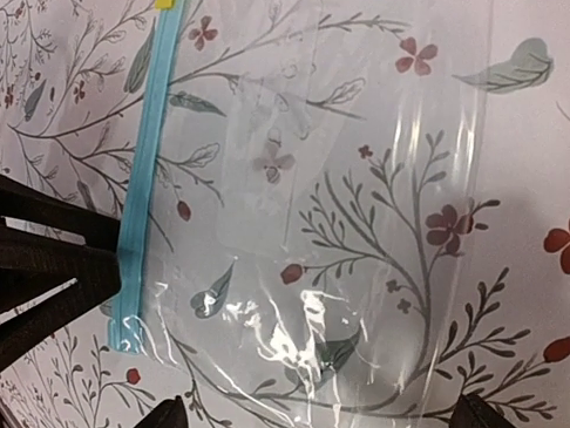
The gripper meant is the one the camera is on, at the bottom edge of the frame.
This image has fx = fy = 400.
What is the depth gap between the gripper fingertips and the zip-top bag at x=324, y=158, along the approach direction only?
5.3 cm
